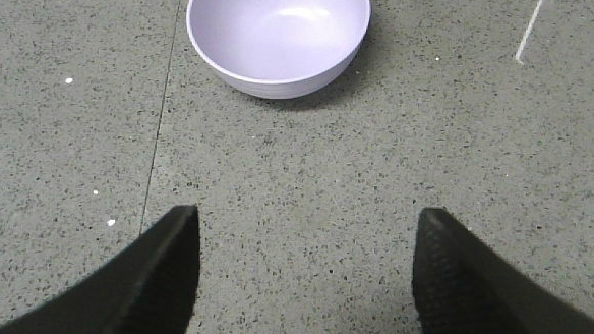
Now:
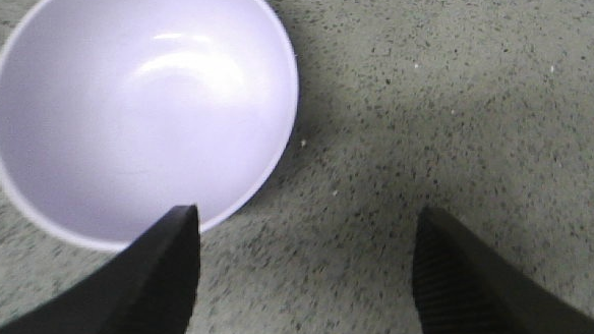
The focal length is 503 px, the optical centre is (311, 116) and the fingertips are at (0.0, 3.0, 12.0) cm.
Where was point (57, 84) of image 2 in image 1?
[225, 10]
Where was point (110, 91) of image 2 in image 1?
[252, 23]
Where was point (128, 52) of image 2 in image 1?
[268, 2]
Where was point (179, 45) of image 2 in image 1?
[300, 3]
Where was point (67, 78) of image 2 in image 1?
[230, 9]
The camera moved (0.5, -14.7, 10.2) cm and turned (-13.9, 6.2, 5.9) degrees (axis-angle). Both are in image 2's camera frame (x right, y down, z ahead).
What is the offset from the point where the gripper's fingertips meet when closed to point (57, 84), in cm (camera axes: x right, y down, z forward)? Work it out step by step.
In image 1: (225, 10)
Lens distortion: small
Without the rotation = (225, 10) rotated by (13.9, -6.2, -5.9) degrees = (139, -118)
Disparity in y = -118 - 84 = -202 px
Pixels from centre = -118 - 116 = -234 px
Depth = (focal length × move down - pixels from centre × move ahead) / disparity = (503 × (-14.7) - (-234) × 10.2) / (-202) = (-7394.1 - (-2386.8)) / (-202) = -5007.3 / (-202) = 24.8 cm
Right of the camera = (x - centre x) × depth / focal length = (57 - 311) × 24.8 / 503 = -12.5 cm
Down from the camera = (y - centre y) × depth / focal length = (84 - 116) × 24.8 / 503 = -1.6 cm
Offset = (right, down, depth) - fingertips = (-12.5, -1.6, 24.8) - (0.0, 3.0, 12.0) = (-12.5, -4.6, 12.8) cm
Is that point where the fingertips would close? no
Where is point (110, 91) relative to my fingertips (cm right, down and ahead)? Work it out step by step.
In image 1: (252, 23)
Lens distortion: small
Without the rotation = (252, 23) rotated by (13.9, -6.2, -5.9) degrees = (172, -105)
Disparity in y = -105 - 91 = -196 px
Pixels from centre = -105 - 116 = -221 px
Depth = (focal length × move down - pixels from centre × move ahead) / disparity = (503 × (-14.7) - (-221) × 10.2) / (-196) = (-7394.1 - (-2254.2)) / (-196) = -5139.9 / (-196) = 26.2 cm
Right of the camera = (x - centre x) × depth / focal length = (110 - 311) × 26.2 / 503 = -10.5 cm
Down from the camera = (y - centre y) × depth / focal length = (91 - 116) × 26.2 / 503 = -1.3 cm
Offset = (right, down, depth) - fingertips = (-10.5, -1.3, 26.2) - (0.0, 3.0, 12.0) = (-10.5, -4.3, 14.2) cm
Is that point where the fingertips would close? no
